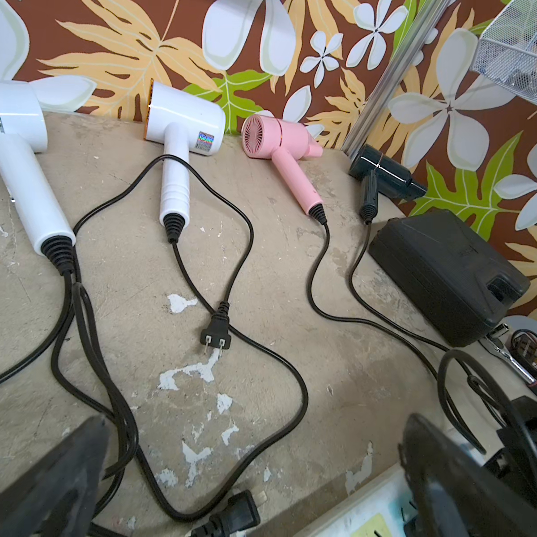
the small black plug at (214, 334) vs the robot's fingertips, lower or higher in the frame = higher
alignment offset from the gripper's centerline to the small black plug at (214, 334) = left 0.04 m; down 0.09 m
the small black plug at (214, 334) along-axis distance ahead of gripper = 0.15 m
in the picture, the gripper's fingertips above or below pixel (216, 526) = above
